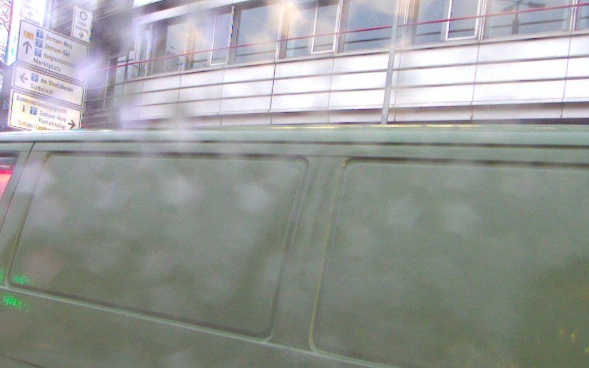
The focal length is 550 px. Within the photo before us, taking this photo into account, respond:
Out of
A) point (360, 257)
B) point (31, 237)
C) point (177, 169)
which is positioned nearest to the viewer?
point (360, 257)

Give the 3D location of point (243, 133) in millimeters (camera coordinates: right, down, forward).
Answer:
(-164, -151, 1761)

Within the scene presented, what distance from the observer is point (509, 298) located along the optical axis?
121 centimetres

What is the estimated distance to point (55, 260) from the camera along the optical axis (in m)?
1.87

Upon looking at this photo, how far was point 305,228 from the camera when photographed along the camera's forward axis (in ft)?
5.15

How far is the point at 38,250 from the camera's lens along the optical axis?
1911 millimetres

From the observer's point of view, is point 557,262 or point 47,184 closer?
point 557,262

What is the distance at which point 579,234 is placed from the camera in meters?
1.23

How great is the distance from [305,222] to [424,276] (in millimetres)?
314

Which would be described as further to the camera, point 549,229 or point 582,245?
point 549,229

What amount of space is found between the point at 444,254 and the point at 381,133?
0.39 meters

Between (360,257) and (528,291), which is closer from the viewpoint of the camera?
(528,291)

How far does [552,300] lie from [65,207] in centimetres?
159

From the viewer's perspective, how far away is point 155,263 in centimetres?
171

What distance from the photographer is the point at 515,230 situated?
1.25 m

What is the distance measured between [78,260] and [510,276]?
133cm

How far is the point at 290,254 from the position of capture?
1557 mm

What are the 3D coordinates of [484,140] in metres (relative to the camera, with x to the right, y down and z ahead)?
(0.45, -0.10, 1.41)

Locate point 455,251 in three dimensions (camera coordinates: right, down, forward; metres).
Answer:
(0.35, 0.14, 1.25)

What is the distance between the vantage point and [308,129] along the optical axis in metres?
1.72

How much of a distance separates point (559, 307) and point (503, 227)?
0.97 feet

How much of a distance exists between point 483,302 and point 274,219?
0.61m

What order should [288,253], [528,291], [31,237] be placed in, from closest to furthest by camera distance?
1. [528,291]
2. [288,253]
3. [31,237]
